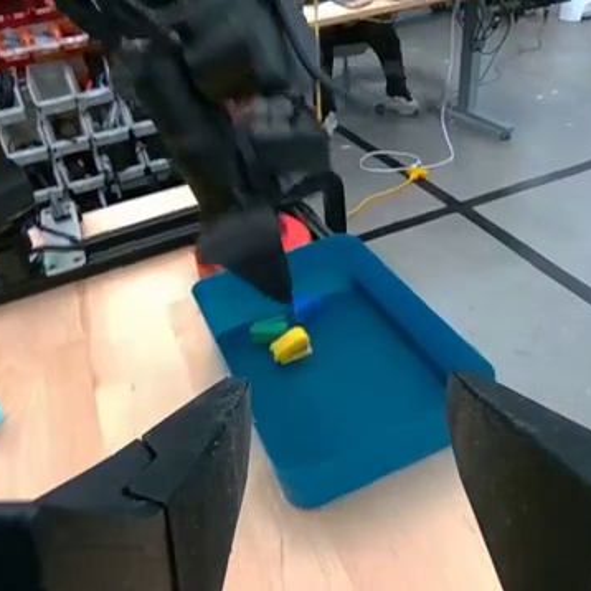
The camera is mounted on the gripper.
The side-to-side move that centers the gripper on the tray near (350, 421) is 37 mm right.
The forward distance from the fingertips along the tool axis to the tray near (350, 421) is 307 mm.
